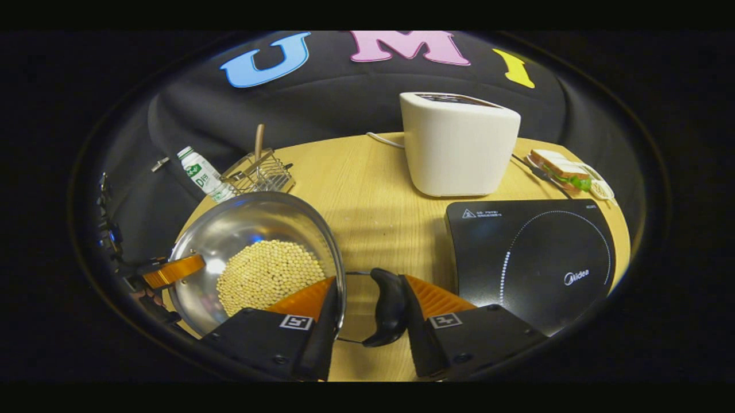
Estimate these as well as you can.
[request] what is distance between the spot at pixel (302, 243) and the spot at pixel (306, 276)
I need it in cm. Tell me briefly.
[reply] approx 4.7 centimetres
[request] Give the depth of the spot at pixel (441, 172) relative to the camera. I need it in cm. Tell me briefly.
[reply] That's 18.8 centimetres.
[request] The spot at pixel (430, 230) and the spot at pixel (314, 319): which of them is farther from the lens? Tell me briefly.
[reply] The more distant is the spot at pixel (430, 230).
